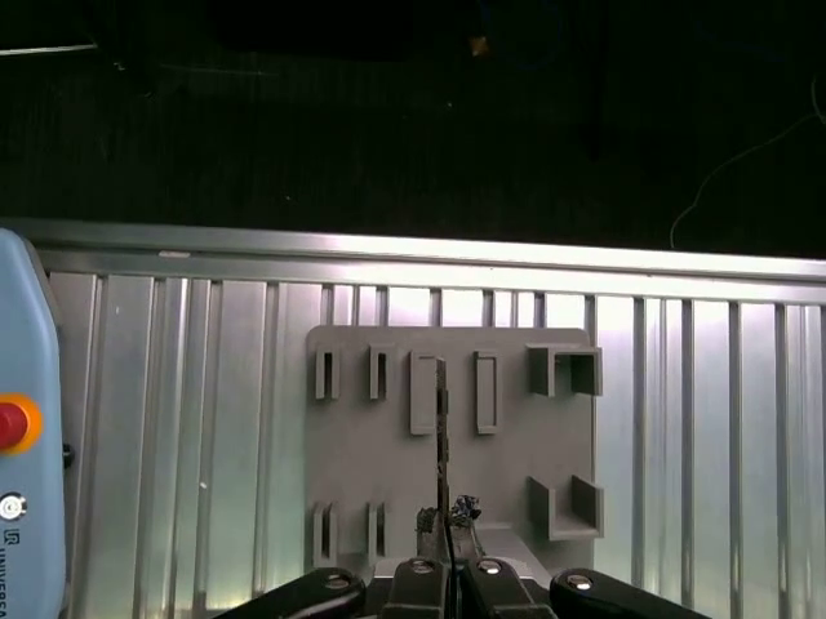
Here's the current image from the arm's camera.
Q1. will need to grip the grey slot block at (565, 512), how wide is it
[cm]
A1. 5.0

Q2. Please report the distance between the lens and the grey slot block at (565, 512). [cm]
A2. 36.1

